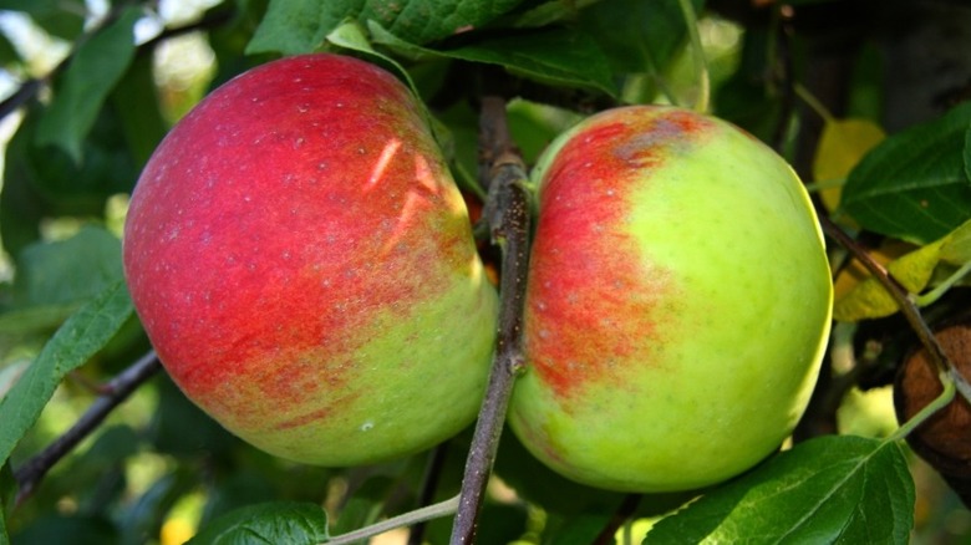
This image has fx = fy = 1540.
Q: Tell me how far into the scene the thin twig at (x=85, y=423) sits, measured from the camera. Answer in millimeters. Roughly is fine.
A: 344
Q: Do you think the sunlit leaf at (x=842, y=152) or the apple at (x=314, y=266) is closer to the camera?
A: apple
Q: Find how much deeper pixel (x=833, y=19) is than pixel (x=757, y=411) in this image. Answer in millimeters. Roughly is fine.
A: 148
Q: Depth of pixel (x=379, y=431) from the viewer? Answer in millimeters. Roughly is fine.
A: 278
Q: Depth reading at the green leaf at (x=525, y=55)? Answer in millimeters. Roughly is fine.
A: 302
Q: the depth at pixel (x=538, y=35)? Answer in millimeters. Roughly is fine.
A: 312
Q: Between the apple at (x=314, y=266) and the thin twig at (x=85, y=423), what's the distance? Answer in millimeters. Roughly is fine.
A: 106
